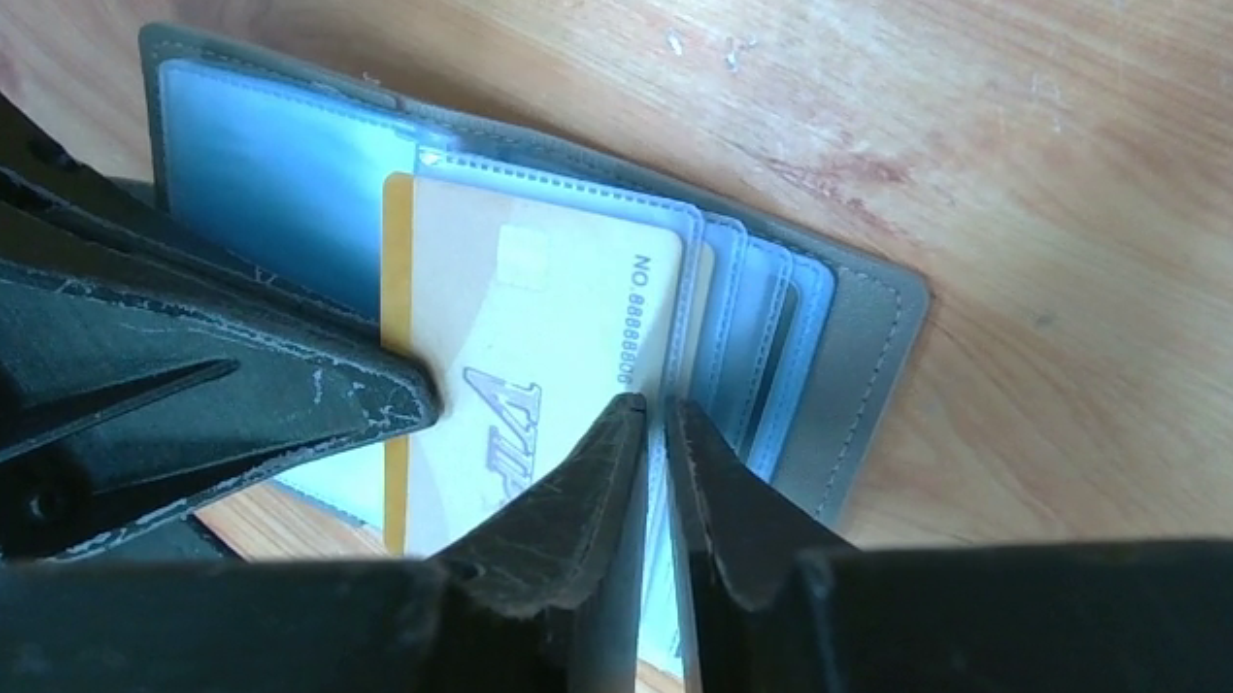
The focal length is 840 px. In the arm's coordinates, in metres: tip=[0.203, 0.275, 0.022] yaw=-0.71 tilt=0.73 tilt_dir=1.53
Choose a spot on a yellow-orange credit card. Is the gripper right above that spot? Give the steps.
Yellow-orange credit card: pixel (517, 313)
Spot straight below the gripper: (675, 389)
Offset right in the image ≈ -0.022 m
Offset up in the image ≈ 0.018 m
Image right, in the arm's axes = (cos(yaw), sin(yaw)) = (cos(-0.71), sin(-0.71)) = (0.758, -0.652)
Image up, in the arm's axes = (-sin(yaw), cos(yaw)) = (0.652, 0.758)
Move = offset right × image right + offset up × image up = -0.022 × (0.758, -0.652) + 0.018 × (0.652, 0.758) = (-0.005, 0.028) m
Target = tip + move = (0.203, 0.275) + (-0.005, 0.028) = (0.198, 0.303) m
Length of the move = √((-0.005)² + 0.028²) = 0.028 m
Lined up (within 0.02 m)? 0.028 ≥ 0.02, so no
